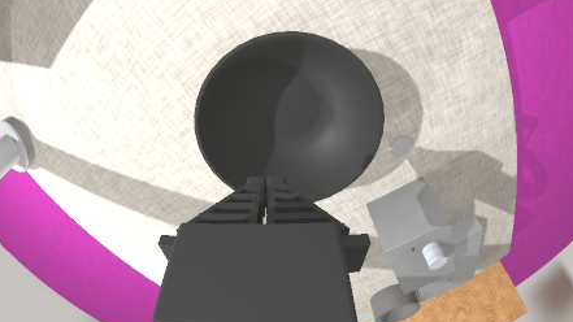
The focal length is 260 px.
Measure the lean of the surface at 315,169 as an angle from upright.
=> 35°
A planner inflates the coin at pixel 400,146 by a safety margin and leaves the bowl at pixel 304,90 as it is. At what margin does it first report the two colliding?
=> 60 mm
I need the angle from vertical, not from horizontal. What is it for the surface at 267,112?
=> 90°
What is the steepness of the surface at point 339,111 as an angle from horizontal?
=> 40°
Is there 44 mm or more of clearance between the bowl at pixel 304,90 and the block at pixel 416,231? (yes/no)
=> yes
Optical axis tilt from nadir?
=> 32°
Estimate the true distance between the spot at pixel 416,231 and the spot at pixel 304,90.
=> 186 mm
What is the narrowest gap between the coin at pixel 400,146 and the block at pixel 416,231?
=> 46 mm
